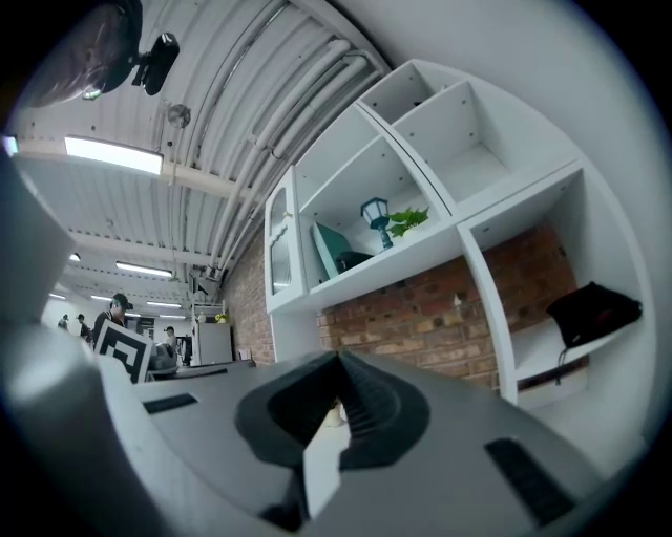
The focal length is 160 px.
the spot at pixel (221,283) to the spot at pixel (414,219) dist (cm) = 419.7
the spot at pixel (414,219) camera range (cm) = 32.9
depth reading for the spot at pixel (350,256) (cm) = 38.4
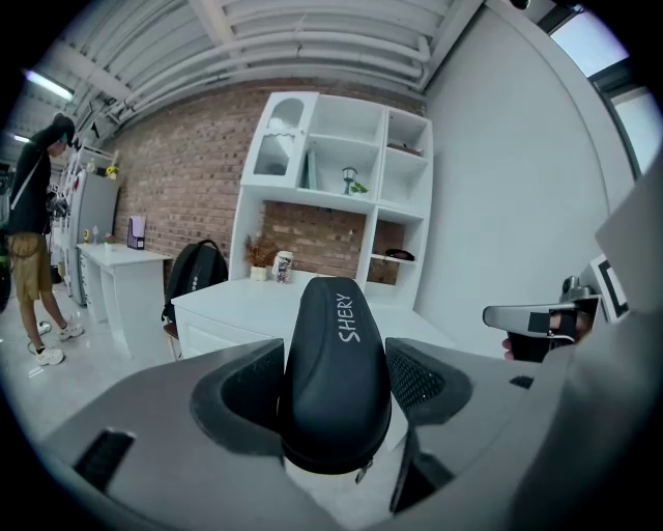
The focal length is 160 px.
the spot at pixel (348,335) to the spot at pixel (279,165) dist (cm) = 84.2
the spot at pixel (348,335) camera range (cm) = 9.2
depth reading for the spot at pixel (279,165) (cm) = 68.3
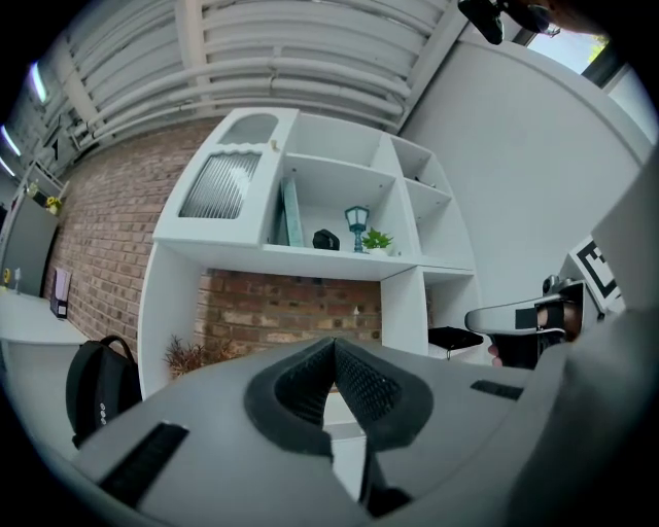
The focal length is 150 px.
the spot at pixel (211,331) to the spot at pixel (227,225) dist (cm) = 45.5
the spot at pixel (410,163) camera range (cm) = 69.7
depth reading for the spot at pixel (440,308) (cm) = 56.2
